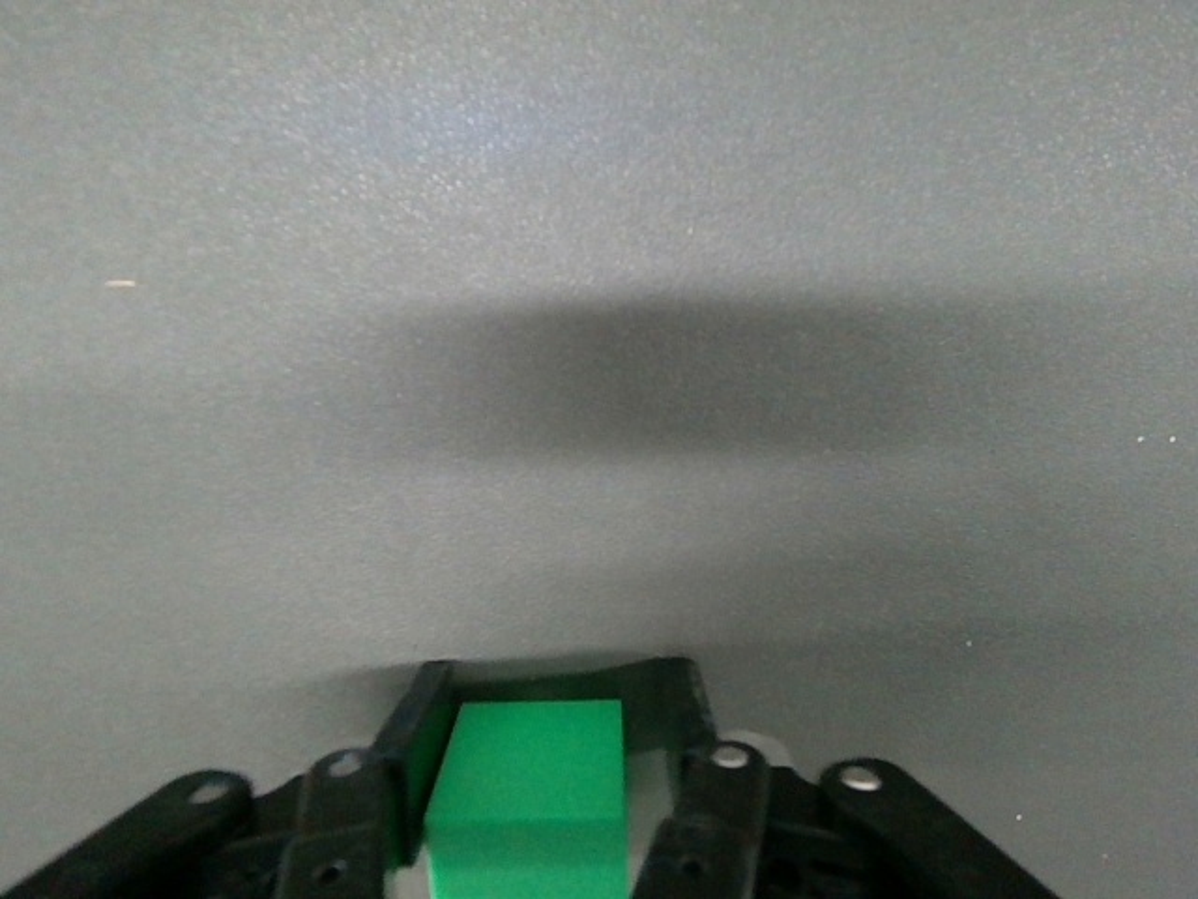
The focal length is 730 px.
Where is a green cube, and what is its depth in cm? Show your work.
Location: (526, 810)
Opposite edges: (433, 799), (624, 799)
Size in the image = 624 - 433 = 191 px
True size ≈ 3.4 cm
Distance from the camera = focal length * true size / size in the image = 730 * 3.4 / 191 = 13.0 cm
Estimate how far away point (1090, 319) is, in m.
0.13
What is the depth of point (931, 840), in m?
0.09
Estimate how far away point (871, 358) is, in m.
0.13
